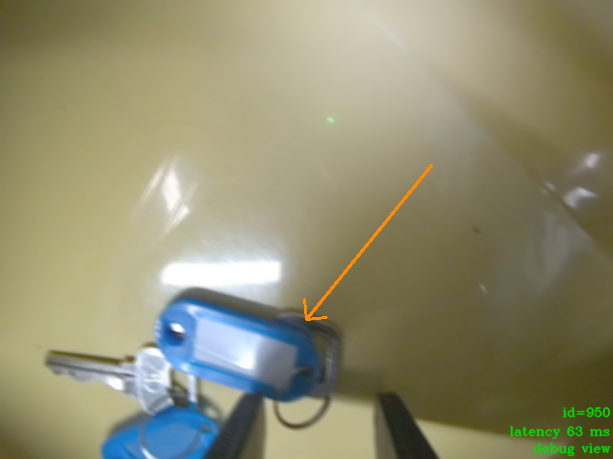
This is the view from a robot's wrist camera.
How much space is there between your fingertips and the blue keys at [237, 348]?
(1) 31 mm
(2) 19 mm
1
